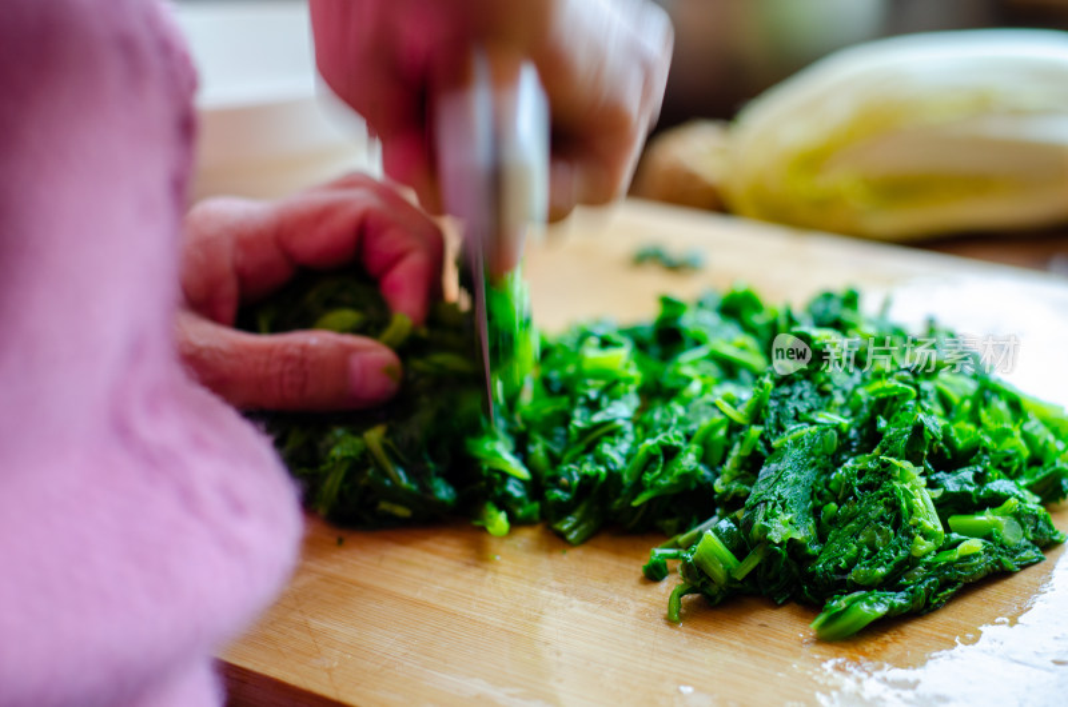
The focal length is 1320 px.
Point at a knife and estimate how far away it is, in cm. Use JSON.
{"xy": [495, 206], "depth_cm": 41.8}
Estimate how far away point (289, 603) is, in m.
0.523
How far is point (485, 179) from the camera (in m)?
0.415
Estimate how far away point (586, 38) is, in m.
0.459
